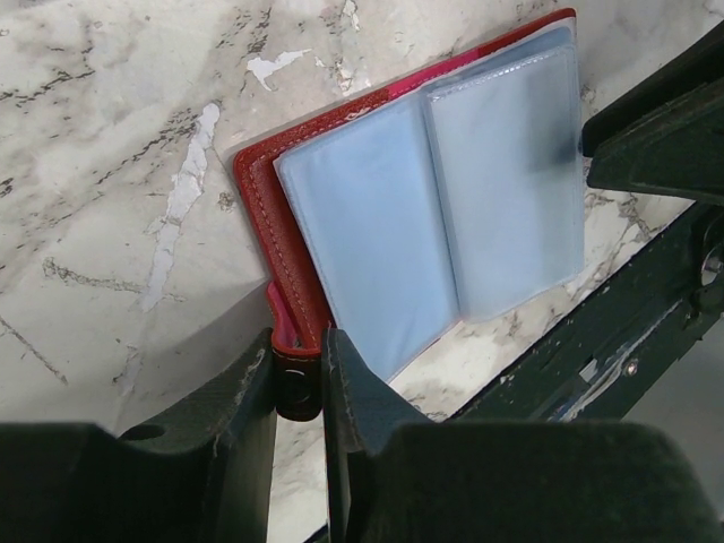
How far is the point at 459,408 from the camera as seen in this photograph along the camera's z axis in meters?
0.247

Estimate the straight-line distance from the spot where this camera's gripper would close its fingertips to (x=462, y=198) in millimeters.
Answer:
80

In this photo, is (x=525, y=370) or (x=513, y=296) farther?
(x=525, y=370)

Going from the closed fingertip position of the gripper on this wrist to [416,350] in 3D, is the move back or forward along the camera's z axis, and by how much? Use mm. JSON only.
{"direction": "forward", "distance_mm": 47}

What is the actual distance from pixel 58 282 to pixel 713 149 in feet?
0.638

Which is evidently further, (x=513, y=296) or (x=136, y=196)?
(x=513, y=296)

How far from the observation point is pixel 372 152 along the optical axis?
0.516 feet

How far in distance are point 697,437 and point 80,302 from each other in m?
0.555

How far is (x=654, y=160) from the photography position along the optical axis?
165 millimetres

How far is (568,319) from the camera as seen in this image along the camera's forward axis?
28.4 centimetres

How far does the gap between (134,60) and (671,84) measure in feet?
0.549

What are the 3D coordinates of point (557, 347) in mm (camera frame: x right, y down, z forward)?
(110, 43, 284)

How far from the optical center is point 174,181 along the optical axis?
131 mm

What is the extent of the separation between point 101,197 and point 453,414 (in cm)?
18.6

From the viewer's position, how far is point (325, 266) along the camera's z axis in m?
0.155

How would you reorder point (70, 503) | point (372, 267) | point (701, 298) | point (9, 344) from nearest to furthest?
point (70, 503) < point (9, 344) < point (372, 267) < point (701, 298)

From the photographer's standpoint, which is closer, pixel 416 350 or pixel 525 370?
pixel 416 350

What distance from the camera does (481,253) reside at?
0.196 metres

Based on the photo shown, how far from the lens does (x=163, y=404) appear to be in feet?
0.482

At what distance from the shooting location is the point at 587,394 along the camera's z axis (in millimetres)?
318

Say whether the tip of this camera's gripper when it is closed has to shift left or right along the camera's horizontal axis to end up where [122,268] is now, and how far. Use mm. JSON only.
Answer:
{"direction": "left", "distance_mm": 47}

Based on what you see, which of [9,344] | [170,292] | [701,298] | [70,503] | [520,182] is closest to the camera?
[70,503]

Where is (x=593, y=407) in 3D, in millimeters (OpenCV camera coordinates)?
(149, 88, 326)

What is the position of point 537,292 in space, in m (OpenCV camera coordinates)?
(0.075, 0.009, 0.216)

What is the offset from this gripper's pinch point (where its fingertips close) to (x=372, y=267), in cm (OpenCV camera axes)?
(2.1, -2.2, 2.0)

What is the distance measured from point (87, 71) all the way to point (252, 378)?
82mm
